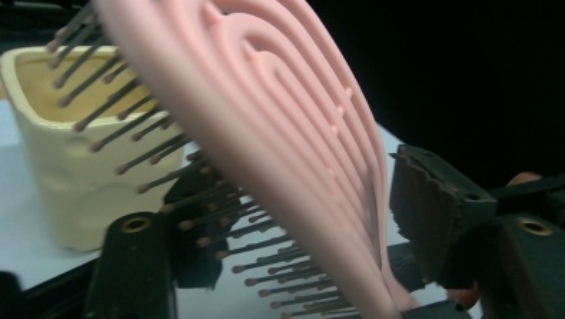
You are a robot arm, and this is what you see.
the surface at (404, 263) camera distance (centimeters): 12.7
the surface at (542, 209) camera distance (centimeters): 13.6
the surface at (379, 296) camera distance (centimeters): 7.0
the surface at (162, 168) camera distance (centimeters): 19.8
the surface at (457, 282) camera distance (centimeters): 7.9
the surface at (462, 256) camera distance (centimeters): 7.7
